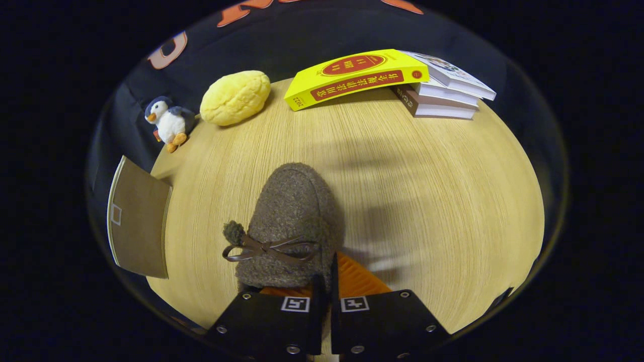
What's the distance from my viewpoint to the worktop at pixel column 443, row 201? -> 0.165 m from the camera.
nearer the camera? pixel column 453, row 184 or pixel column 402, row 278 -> Should be pixel column 402, row 278.
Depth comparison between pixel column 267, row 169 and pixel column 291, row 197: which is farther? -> Pixel column 267, row 169 is deeper.
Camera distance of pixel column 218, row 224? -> Close to 0.204 m.
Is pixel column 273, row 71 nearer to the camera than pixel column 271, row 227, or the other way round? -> Pixel column 271, row 227, I think.
